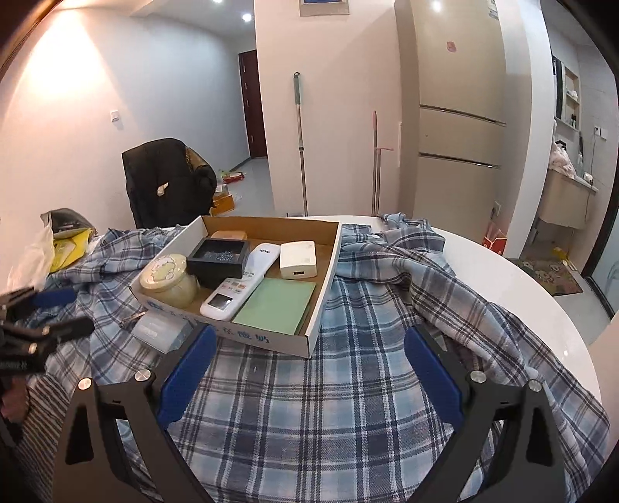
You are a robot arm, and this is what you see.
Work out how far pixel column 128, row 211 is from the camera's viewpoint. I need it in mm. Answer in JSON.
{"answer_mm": 1624}
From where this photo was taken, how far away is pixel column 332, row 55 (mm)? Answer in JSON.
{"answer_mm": 1102}
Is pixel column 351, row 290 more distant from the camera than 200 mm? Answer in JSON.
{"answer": true}
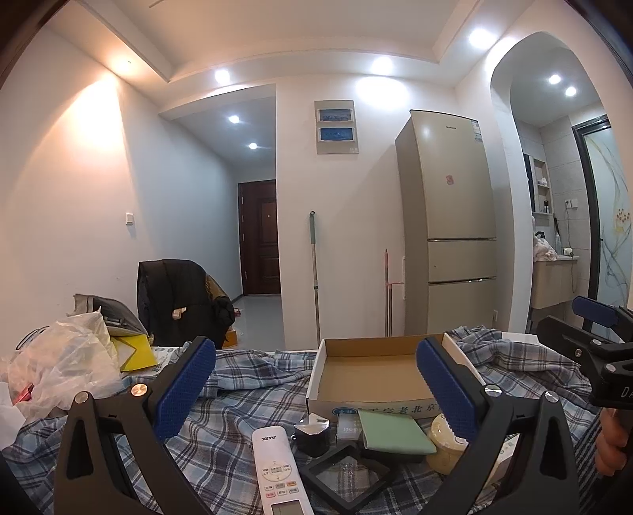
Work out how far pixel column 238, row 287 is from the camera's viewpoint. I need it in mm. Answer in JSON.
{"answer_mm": 4303}
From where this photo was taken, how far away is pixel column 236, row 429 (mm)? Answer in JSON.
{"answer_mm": 237}
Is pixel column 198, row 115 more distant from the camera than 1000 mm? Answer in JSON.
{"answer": true}
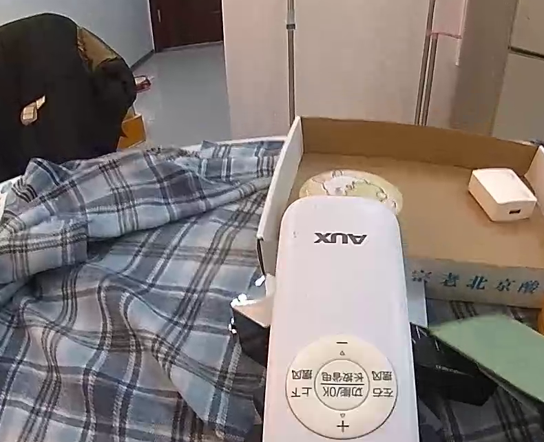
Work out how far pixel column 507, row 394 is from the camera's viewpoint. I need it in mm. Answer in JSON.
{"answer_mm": 198}
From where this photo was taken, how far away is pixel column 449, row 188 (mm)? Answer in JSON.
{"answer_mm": 359}
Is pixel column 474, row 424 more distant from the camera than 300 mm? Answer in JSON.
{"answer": false}
